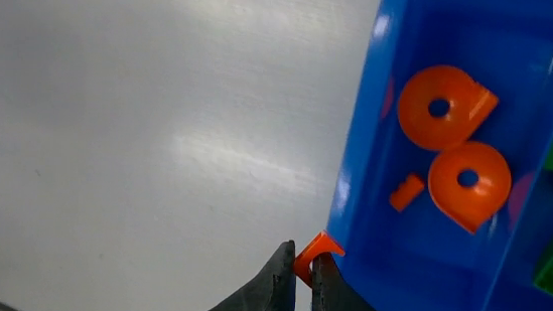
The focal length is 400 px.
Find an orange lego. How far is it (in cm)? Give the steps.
Pixel: (408, 190)
Edge pixels: (392, 205), (419, 178)
Size in the image = √((419 − 392)² + (205 − 178)²) = 38 px
Real size ≈ 2.5 cm
Distance = focal length × real size ÷ size in the image = 400 × 2.5 ÷ 38 = 26.3 cm
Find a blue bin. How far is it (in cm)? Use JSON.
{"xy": [520, 26], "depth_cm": 21.5}
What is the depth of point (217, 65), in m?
0.287
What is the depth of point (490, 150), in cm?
23.1
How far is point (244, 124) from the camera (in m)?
0.294
